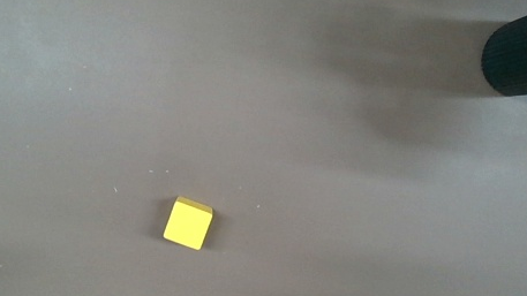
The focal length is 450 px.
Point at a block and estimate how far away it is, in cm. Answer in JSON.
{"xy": [189, 222], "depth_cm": 55.7}
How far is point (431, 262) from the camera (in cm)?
61.6
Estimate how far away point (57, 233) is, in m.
0.61
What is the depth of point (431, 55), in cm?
57.9
